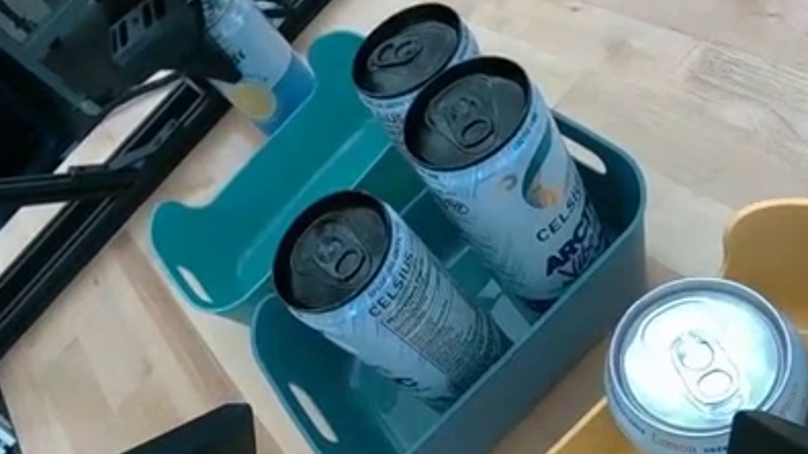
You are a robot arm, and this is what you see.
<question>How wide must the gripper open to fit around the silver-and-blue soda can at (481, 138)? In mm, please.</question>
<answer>My estimate is 52 millimetres.</answer>
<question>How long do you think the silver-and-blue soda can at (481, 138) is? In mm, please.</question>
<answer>It measures roughly 110 millimetres.</answer>
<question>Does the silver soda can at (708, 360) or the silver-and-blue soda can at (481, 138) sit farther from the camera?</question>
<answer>Farther: the silver-and-blue soda can</answer>
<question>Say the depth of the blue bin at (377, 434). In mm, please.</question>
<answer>The depth is 390 millimetres.</answer>
